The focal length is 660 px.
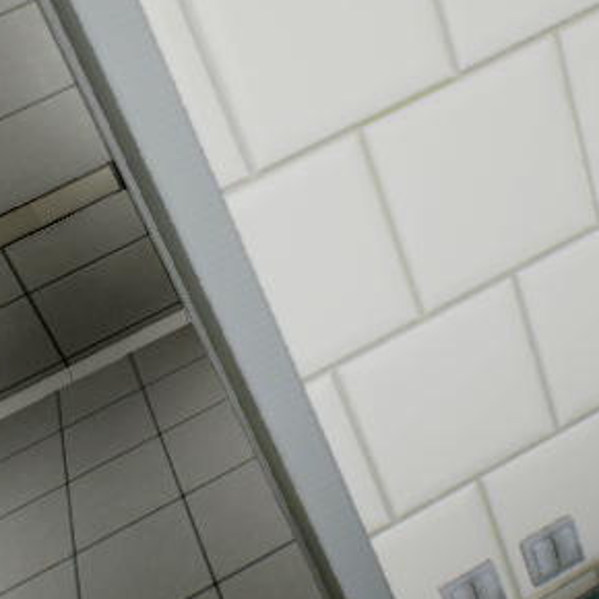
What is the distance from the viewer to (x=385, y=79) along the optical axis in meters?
0.71

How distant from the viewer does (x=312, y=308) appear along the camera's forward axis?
0.77 metres

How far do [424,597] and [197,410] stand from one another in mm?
2435

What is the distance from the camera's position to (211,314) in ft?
2.47

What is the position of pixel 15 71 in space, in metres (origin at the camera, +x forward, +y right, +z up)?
(3.30, -1.55, 1.25)

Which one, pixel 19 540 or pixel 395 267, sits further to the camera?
pixel 19 540

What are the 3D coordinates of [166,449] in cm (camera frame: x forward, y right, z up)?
(312, -64, -70)

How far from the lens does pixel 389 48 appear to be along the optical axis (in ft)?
2.31

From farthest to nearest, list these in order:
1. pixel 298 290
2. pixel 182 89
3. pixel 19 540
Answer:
1. pixel 19 540
2. pixel 298 290
3. pixel 182 89

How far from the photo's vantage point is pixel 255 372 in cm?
76

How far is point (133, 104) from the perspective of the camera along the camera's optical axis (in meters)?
0.61

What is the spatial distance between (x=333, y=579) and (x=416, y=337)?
37 centimetres

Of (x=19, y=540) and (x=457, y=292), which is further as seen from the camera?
(x=19, y=540)

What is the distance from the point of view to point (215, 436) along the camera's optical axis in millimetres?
3086

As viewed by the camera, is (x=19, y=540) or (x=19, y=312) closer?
(x=19, y=540)

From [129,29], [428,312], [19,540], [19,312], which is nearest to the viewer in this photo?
[129,29]

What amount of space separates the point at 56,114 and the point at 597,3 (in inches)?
128

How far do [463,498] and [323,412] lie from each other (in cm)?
26

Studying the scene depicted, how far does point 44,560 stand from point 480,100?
105 inches

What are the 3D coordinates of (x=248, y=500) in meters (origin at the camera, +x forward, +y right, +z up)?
(2.68, -0.22, -0.78)

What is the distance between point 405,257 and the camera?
797mm

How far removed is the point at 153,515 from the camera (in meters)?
2.76

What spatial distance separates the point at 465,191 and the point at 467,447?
338 mm
